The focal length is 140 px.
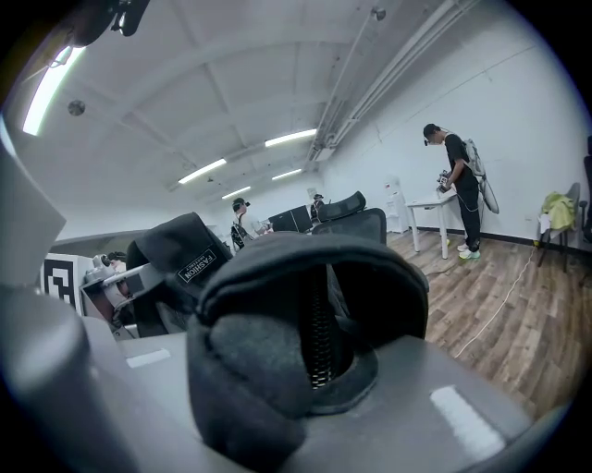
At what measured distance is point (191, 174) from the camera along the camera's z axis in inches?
102.47

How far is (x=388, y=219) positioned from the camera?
297.5 centimetres

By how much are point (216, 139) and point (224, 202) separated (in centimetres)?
347.1

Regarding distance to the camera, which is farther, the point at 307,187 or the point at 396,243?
the point at 307,187

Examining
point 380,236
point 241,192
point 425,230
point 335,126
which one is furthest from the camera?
point 241,192

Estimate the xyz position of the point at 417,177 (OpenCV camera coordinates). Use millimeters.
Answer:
(2337, -1157, 2051)

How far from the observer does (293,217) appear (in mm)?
2490

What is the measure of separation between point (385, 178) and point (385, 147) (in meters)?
0.742

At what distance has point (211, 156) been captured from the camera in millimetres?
3372

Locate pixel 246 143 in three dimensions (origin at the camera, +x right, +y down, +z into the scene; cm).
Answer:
(-142.1, -275.3, 349.7)

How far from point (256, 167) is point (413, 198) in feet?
17.050

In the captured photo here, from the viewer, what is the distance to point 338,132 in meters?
3.064

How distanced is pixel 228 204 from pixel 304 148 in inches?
161.73

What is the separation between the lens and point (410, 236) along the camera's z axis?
7.844 feet

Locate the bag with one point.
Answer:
(305, 314)

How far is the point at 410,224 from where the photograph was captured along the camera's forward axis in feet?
8.660

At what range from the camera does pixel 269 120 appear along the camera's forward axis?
2.906 m

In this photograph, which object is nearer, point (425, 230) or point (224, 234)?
point (425, 230)
